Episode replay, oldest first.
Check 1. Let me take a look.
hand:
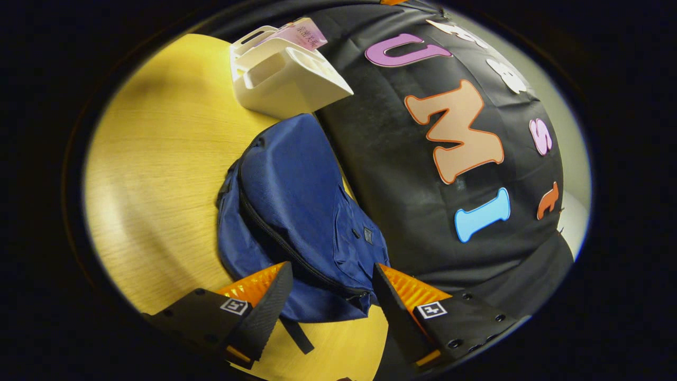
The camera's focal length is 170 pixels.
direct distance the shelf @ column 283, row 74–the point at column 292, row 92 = 2.3 inches
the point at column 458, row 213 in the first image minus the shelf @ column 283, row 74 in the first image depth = 12.3 inches
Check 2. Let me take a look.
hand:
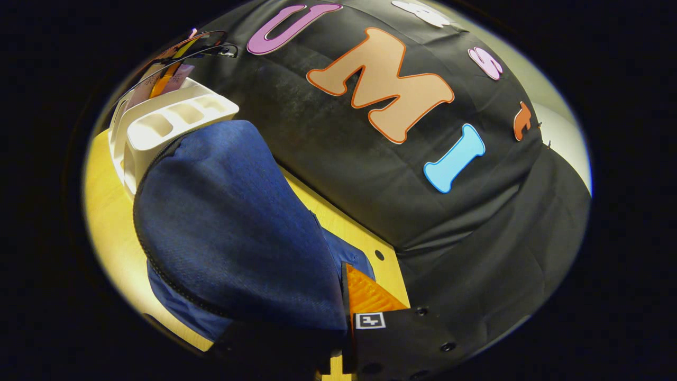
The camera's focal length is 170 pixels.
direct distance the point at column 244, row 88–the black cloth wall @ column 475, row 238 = 45.9 inches
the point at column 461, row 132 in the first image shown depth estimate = 15.8 inches
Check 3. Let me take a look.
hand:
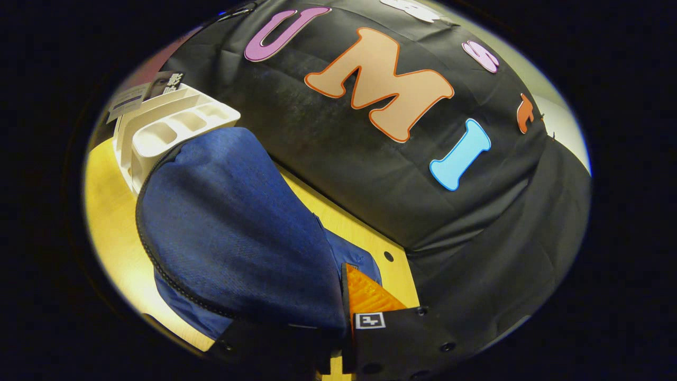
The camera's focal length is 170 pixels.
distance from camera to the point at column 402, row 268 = 21.0 inches
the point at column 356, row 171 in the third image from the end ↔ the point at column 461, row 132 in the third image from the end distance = 15.5 inches
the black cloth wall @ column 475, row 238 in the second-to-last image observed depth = 24.2 inches
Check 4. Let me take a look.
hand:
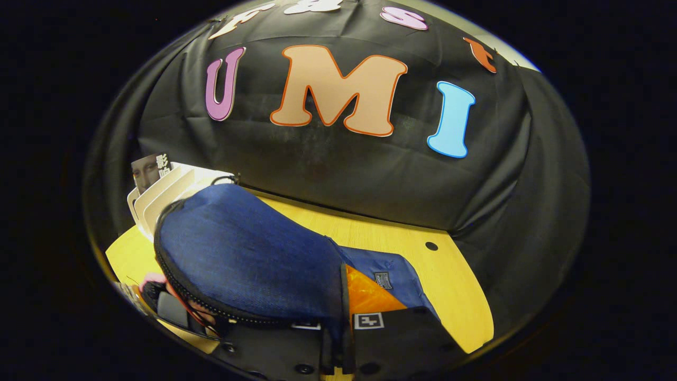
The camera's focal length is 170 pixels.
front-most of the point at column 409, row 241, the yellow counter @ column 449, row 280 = The yellow counter @ column 449, row 280
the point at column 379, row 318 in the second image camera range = 2.5 inches
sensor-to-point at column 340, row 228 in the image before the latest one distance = 19.7 inches
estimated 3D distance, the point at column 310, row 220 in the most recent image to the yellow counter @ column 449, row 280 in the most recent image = 18.3 inches
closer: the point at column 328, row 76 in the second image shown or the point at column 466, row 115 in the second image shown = The point at column 328, row 76 in the second image shown
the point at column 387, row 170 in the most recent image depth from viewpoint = 19.4 inches
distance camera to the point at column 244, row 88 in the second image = 14.1 inches
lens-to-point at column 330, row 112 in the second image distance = 16.0 inches
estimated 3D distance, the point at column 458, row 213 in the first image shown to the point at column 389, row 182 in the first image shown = 11.5 inches
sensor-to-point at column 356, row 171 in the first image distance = 22.5 inches
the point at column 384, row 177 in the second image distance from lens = 20.3 inches
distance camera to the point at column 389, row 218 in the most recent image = 22.8 inches
